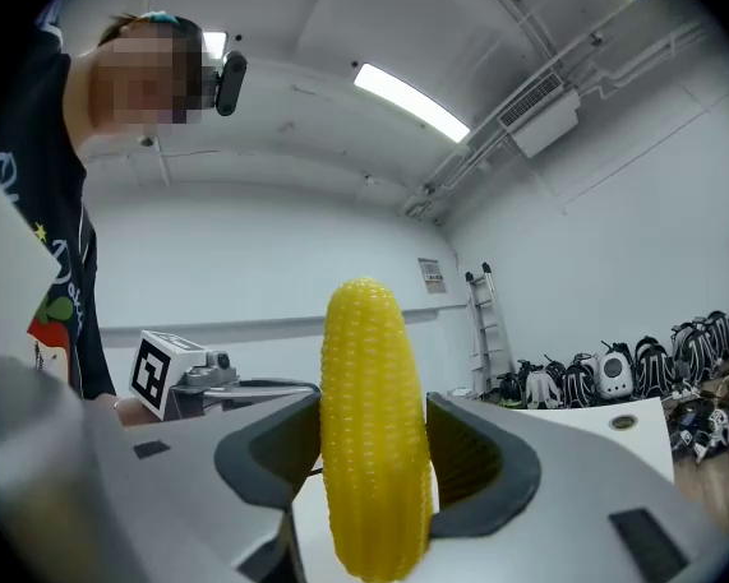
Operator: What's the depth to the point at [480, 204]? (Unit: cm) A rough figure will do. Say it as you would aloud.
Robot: Two hundred fifty-eight centimetres
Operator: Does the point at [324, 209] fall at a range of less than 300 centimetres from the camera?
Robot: Yes
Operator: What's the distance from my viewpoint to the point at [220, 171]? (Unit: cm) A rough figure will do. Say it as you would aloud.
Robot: One hundred sixty-six centimetres
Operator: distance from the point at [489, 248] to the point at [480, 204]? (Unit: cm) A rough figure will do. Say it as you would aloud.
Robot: Seventy-two centimetres
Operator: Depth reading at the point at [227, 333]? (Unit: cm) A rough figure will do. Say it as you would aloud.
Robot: One hundred forty-four centimetres
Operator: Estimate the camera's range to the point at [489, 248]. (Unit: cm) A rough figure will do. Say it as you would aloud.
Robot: Two hundred fifty-one centimetres
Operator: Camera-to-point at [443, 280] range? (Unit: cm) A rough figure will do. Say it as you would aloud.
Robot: Two hundred seventy-five centimetres
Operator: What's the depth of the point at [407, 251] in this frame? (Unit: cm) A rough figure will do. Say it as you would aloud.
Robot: Two hundred sixty-one centimetres
